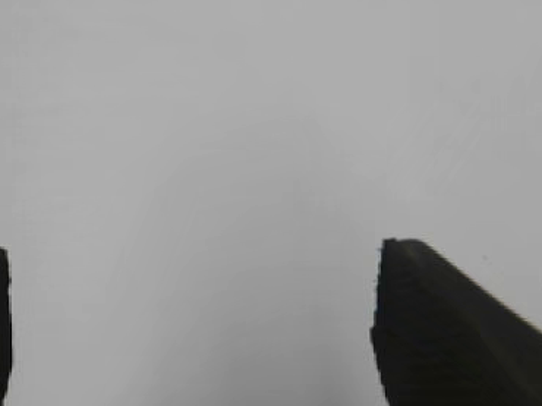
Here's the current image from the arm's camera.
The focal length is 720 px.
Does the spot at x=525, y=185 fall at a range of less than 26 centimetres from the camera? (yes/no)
no
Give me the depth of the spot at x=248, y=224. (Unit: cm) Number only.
39.3
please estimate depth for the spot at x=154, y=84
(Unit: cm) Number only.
43.9
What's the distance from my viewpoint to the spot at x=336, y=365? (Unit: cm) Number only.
35.8
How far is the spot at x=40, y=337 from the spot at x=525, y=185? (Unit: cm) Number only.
27.6
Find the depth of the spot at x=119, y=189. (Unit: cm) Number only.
39.6
